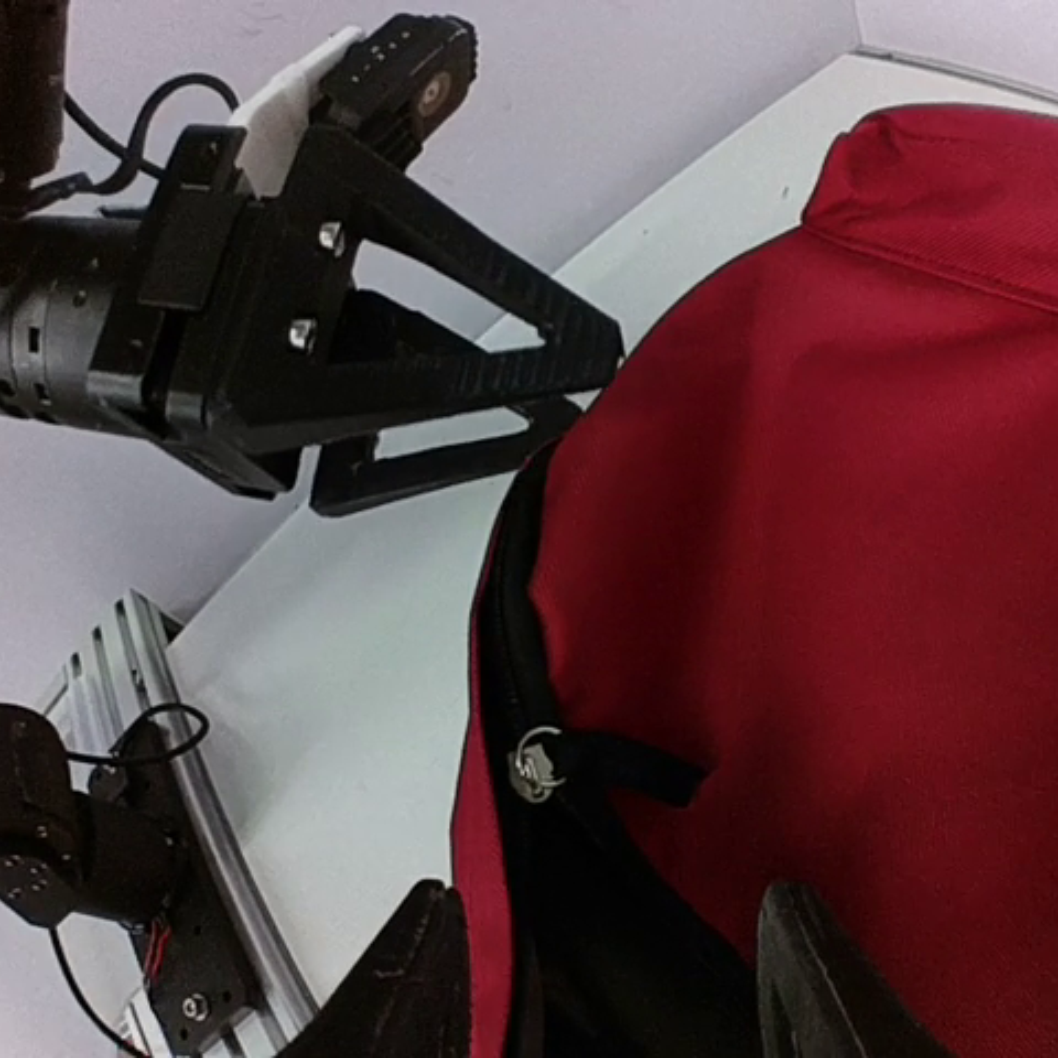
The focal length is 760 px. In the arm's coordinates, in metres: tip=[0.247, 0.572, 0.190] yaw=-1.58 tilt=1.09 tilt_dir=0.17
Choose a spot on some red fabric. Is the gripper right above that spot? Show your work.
Red fabric: at (944, 530)
Where the gripper would land: (727, 932)
Gap right in the picture ≈ 0.056 m
Gap up in the picture ≈ 0.079 m
Picture right, in the arm's axes = (cos(yaw), sin(yaw)) = (cos(-1.58), sin(-1.58)) = (-0.009, -1.000)
Picture up, in the arm's axes = (-sin(yaw), cos(yaw)) = (1.000, -0.009)
Move = gap right × picture right + gap up × picture up = 0.056 × (-0.009, -1.000) + 0.079 × (1.000, -0.009) = (0.078, -0.057) m
Goal = tip + move = (0.247, 0.572) + (0.078, -0.057) = (0.325, 0.515) m
Distance to move = √(0.078² + (-0.057)²) = 0.097 m
Lined up (within 0.02 m)? 0.097 ≥ 0.02, so no
